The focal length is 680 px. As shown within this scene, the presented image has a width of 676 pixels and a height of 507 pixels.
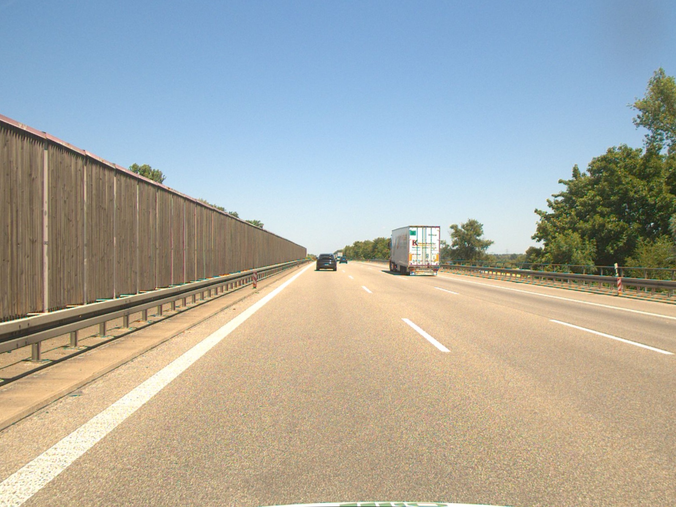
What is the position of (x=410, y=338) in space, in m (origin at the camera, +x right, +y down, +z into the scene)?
(1.36, 1.52, 12.85)

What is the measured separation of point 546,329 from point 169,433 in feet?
34.8

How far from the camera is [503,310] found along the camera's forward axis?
1964cm

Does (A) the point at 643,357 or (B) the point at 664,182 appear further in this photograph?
(B) the point at 664,182

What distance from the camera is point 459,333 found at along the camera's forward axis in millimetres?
13719

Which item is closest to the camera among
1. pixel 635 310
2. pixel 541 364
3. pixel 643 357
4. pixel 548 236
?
pixel 541 364

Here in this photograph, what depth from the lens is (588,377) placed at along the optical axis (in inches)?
345

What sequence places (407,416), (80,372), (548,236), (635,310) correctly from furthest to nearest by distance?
(548,236)
(635,310)
(80,372)
(407,416)

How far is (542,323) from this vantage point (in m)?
15.8

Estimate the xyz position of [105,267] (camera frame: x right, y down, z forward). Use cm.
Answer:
(-515, 29, 1528)

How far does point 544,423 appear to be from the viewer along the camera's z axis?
20.7ft

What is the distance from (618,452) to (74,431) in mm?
4489

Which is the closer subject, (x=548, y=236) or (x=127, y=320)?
(x=127, y=320)

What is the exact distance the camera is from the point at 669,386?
8.17 m

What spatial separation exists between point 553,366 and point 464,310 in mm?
10110

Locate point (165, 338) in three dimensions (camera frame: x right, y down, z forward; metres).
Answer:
(-2.95, 1.38, 11.77)

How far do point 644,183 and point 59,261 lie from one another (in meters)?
39.9

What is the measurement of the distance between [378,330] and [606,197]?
36278 millimetres

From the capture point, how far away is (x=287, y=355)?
34.3 ft

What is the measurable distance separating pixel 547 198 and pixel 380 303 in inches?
1489

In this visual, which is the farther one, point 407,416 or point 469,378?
point 469,378

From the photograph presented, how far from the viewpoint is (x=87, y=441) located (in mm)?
5649

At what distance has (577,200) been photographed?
48805mm
